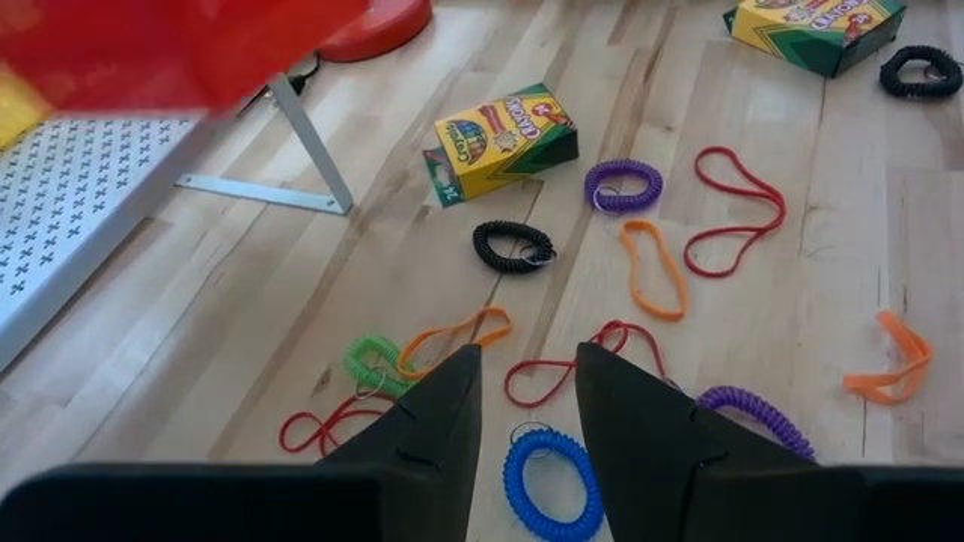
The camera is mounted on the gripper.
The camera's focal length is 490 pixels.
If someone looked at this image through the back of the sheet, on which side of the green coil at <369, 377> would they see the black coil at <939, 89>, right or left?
left
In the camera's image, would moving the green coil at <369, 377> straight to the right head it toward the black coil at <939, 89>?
yes
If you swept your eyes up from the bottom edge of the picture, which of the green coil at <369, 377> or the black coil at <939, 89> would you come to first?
the green coil
